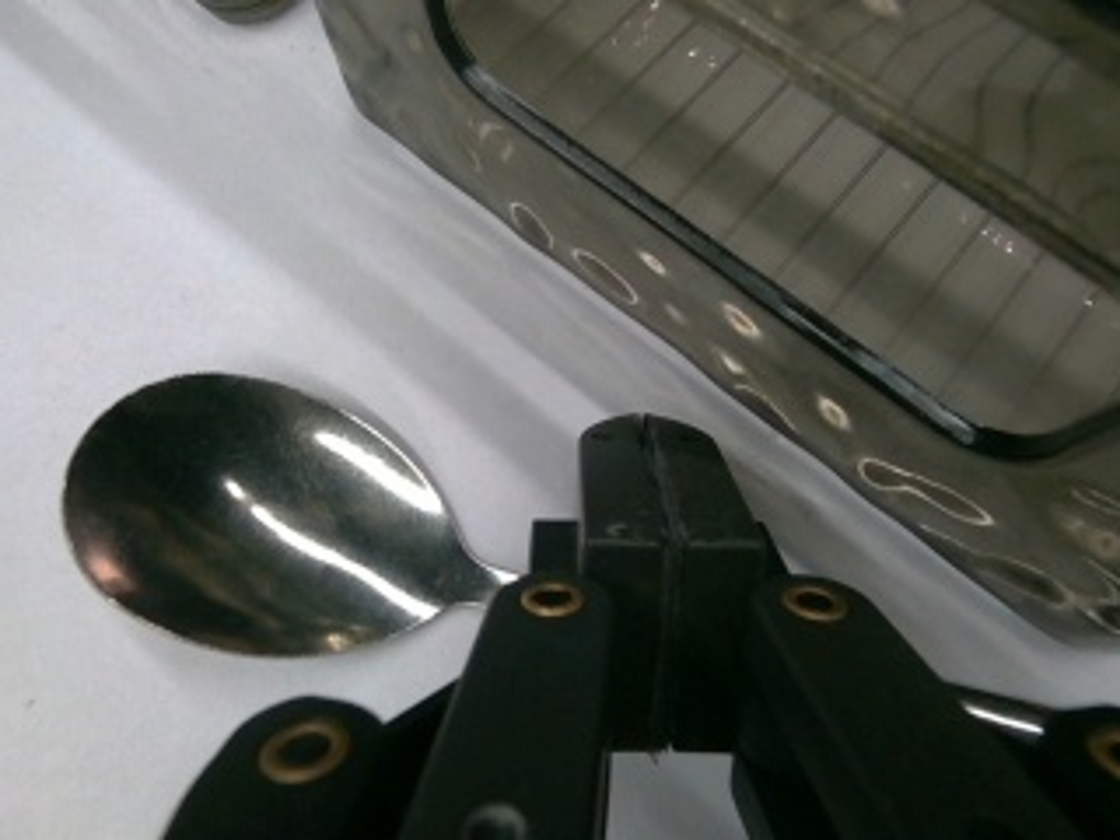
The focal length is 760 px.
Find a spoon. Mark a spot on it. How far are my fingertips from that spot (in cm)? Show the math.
Where the fingertips would meet: pixel (623, 464), depth ≈ 11.2 cm
Spoon: pixel (260, 530), depth ≈ 10.7 cm
Forward = object depth − fingertip depth = 10.7 − 11.2 = -0.5 cm
Right of the fingertips ≈ -5.2 cm
Down from the fingertips ≈ 0.9 cm
Straight-line distance = √(forward² + right² + down²) = √((-0.5)² + (-5.2)² + 0.9²) = 5.3 cm
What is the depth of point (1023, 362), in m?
0.12
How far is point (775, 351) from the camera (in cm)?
9.5
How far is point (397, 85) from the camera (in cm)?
11.3
